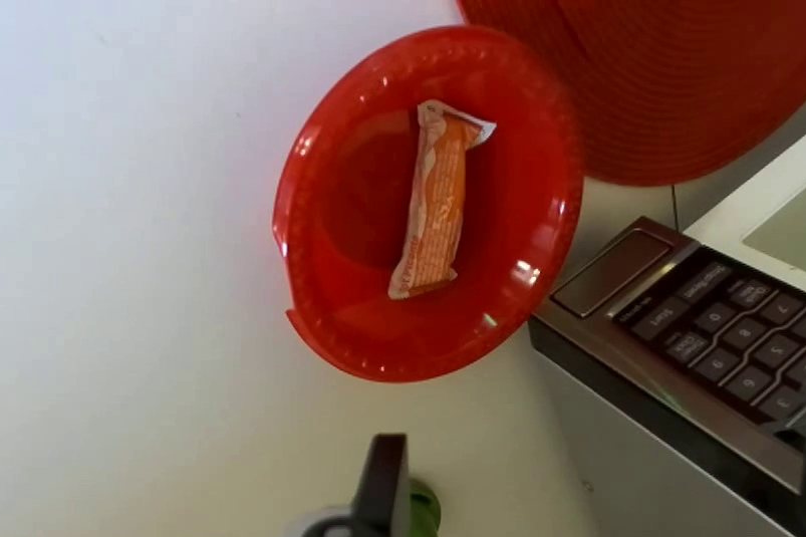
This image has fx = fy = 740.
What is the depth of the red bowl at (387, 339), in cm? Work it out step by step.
Actual size ≈ 14.4 cm
Edge pixels: (401, 39), (456, 369)
Size in pixels = sqrt((456 - 401)^2 + (369 - 39)^2) = 335 px
Distance = focal length * actual size / size in pixels = 740 * 14.4 / 335 = 31.8 cm
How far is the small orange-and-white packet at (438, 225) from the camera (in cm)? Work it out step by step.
Actual size ≈ 8.0 cm
Edge pixels: (428, 290), (457, 110)
Size in pixels = sqrt((457 - 428)^2 + (290 - 110)^2) = 182 px
Distance = focal length * actual size / size in pixels = 740 * 8.0 / 182 = 32.5 cm
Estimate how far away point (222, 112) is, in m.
0.273
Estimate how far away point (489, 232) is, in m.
0.342
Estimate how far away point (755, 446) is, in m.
0.294
